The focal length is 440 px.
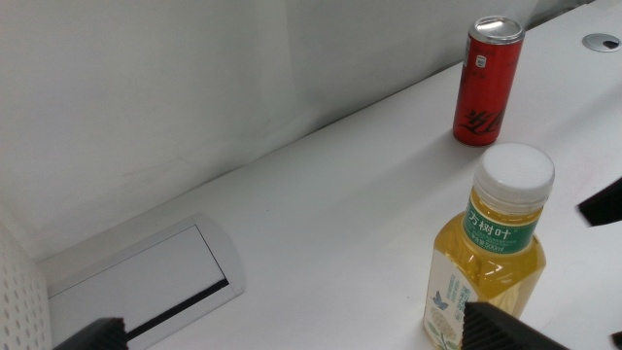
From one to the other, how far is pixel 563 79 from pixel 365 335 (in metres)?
0.450

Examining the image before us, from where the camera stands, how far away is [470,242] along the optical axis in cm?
25.9

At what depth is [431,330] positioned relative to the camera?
363 millimetres

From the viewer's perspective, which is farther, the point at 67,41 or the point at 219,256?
the point at 219,256

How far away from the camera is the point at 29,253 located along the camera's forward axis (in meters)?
0.459

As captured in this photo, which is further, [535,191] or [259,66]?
[259,66]

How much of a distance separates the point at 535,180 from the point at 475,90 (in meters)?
0.291

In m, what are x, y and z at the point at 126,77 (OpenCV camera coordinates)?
(-0.172, -0.091, 0.402)

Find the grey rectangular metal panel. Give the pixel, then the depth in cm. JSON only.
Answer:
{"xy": [155, 278], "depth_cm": 45.7}

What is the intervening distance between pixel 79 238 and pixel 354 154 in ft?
1.058

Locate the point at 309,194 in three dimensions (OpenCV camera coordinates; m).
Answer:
(-0.007, 0.019, 0.495)

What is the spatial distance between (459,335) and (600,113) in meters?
0.392

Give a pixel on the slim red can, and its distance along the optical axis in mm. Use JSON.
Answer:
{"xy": [489, 83], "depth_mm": 471}

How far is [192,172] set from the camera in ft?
1.707

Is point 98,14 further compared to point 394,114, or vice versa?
point 394,114

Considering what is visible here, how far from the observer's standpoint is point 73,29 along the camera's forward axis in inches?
13.83

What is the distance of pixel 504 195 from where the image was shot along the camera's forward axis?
8.73 inches

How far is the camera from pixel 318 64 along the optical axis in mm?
527

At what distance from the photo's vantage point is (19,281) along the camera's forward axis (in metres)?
0.410
